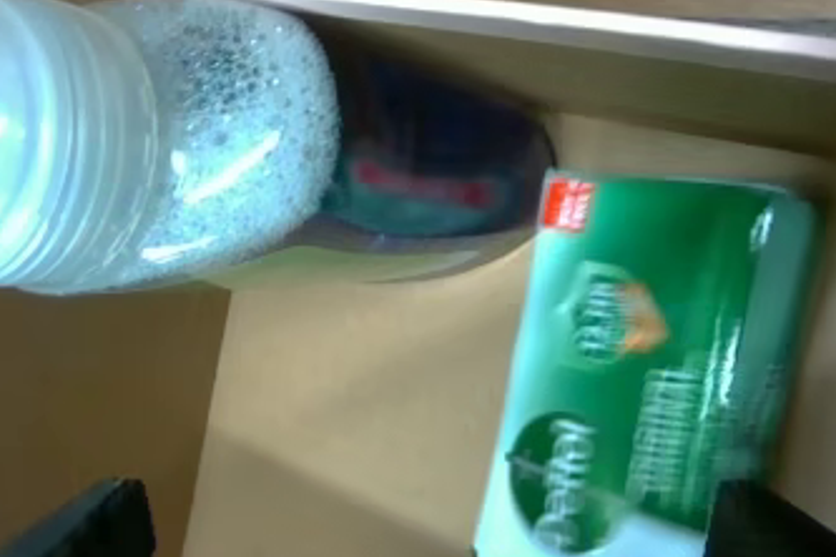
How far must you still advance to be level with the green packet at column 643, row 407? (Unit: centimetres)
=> 5.5 cm.
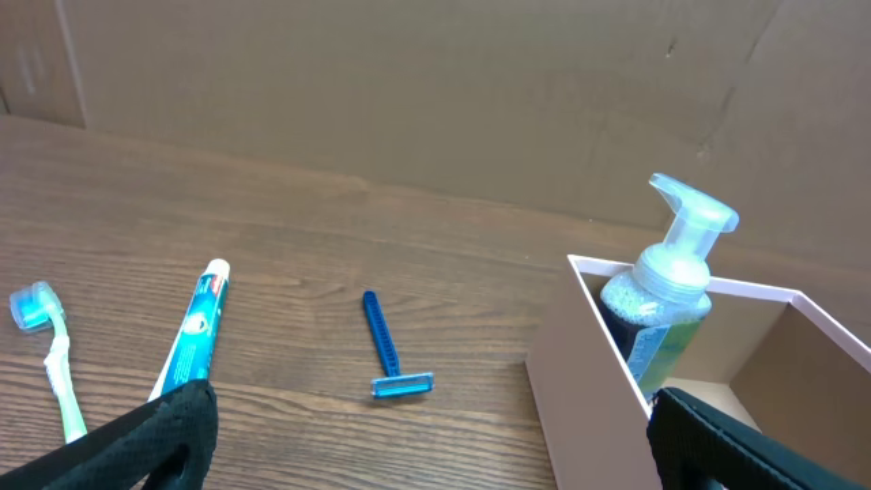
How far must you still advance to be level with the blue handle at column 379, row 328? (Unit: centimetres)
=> 21.6 cm.
